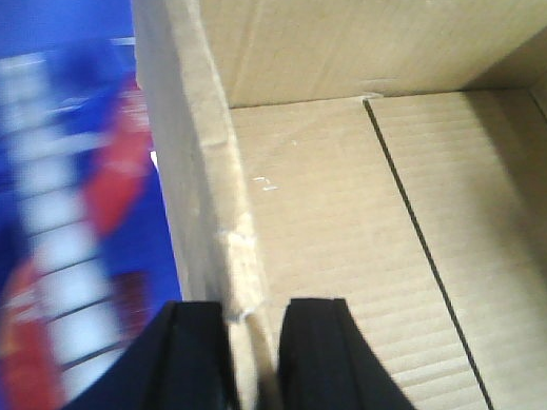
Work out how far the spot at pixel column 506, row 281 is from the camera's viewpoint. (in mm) 337 mm
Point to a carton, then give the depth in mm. column 342, row 219, 325 mm
